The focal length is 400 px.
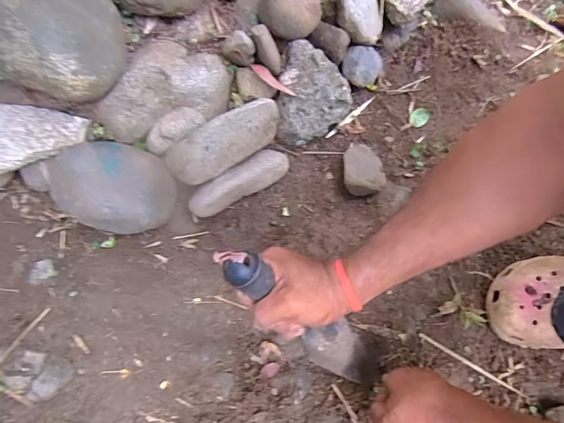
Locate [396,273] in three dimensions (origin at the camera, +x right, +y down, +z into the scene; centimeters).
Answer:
(10.1, 5.4, 34.9)

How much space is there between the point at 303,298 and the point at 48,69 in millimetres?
362

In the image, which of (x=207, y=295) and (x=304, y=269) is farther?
(x=207, y=295)

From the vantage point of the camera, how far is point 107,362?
1.569 feet

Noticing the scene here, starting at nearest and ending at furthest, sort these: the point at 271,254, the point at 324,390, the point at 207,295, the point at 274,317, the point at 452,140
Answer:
the point at 274,317 < the point at 271,254 < the point at 324,390 < the point at 207,295 < the point at 452,140

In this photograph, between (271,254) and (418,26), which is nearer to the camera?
(271,254)

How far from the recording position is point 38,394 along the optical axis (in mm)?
457

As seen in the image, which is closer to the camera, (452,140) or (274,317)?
(274,317)

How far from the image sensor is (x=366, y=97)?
60.6cm

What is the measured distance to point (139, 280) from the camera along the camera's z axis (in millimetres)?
512

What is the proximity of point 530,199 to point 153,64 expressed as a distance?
445 mm

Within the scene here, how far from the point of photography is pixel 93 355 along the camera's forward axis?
0.480 meters

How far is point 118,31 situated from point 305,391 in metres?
0.492

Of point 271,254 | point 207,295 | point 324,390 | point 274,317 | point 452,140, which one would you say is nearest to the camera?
point 274,317

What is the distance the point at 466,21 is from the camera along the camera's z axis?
1.984 ft

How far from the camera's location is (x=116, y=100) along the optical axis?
1.650ft

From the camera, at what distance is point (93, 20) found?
0.459 metres

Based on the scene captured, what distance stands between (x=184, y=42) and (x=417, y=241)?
16.97 inches

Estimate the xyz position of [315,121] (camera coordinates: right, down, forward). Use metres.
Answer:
(0.048, -0.128, 0.564)

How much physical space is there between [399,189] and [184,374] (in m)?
0.380

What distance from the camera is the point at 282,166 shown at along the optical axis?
55.5 centimetres

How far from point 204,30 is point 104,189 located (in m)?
0.271

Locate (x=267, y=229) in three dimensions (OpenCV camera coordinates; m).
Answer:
(-0.020, 0.026, 0.553)
